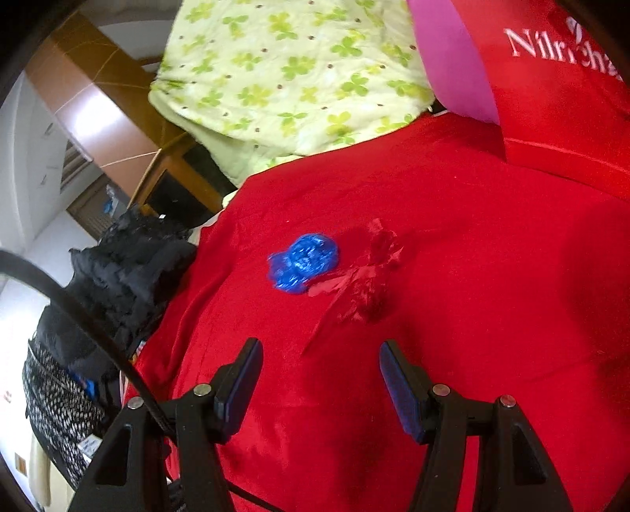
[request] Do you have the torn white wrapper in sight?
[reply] no
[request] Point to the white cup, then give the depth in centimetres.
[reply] I can't find the white cup in this picture.
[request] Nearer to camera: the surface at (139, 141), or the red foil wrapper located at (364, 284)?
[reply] the red foil wrapper located at (364, 284)
